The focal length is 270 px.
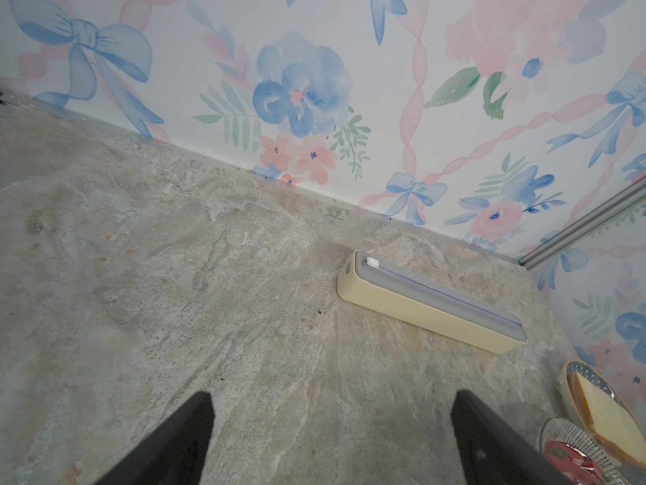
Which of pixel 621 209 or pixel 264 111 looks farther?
pixel 621 209

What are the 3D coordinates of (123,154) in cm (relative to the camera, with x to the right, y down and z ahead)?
(-27.7, -11.5, 39.3)

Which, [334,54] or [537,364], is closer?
[334,54]

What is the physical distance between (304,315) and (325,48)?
349 mm

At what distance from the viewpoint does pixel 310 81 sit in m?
0.41

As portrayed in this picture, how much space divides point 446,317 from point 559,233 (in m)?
0.59

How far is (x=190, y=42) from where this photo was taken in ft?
1.21

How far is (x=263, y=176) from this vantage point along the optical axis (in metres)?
0.52

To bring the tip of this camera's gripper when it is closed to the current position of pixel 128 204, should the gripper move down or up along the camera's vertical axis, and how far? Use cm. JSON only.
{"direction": "up", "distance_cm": 9.6}

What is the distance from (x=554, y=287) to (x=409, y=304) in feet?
2.04

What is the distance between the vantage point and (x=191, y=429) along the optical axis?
80 millimetres

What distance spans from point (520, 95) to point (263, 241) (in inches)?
19.31

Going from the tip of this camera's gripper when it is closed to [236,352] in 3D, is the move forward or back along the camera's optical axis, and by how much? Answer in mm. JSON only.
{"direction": "forward", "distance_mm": 210}

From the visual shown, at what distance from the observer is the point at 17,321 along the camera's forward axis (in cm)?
24.7

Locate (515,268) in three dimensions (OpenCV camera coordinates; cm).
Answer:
(54.1, 7.0, 73.5)

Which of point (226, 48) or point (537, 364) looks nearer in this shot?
point (226, 48)

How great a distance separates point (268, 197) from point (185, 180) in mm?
124

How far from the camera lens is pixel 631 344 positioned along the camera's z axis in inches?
22.95

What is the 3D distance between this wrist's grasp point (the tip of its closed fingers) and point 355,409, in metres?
0.27

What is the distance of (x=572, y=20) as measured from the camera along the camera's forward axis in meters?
0.38

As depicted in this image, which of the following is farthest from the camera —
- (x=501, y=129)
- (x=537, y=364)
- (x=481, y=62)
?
(x=537, y=364)

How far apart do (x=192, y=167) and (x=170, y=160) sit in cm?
3.0

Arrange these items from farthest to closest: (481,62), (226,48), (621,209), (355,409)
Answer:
1. (621,209)
2. (481,62)
3. (226,48)
4. (355,409)

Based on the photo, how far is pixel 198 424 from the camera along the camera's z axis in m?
0.08

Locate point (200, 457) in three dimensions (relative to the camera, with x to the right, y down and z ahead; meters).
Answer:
(-0.038, 0.063, 0.086)

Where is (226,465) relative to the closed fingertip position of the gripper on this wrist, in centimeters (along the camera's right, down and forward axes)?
(-9.1, 13.7, 15.2)

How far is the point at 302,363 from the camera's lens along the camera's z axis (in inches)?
12.94
